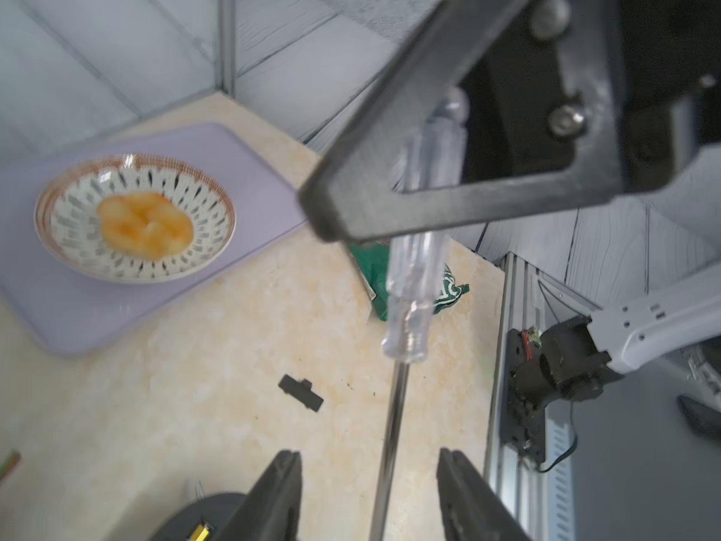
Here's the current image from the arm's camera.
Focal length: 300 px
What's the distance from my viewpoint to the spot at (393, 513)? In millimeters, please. 311 millimeters, roughly.
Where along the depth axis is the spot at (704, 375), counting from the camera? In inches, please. The camera is 25.4 inches from the spot at (704, 375).
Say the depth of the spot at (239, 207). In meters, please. Estimated at 0.473 meters.
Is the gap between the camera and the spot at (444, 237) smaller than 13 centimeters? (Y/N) Y.
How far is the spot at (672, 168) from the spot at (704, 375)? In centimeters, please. It comes to 91.6 centimeters.
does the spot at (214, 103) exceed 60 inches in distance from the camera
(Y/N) N.
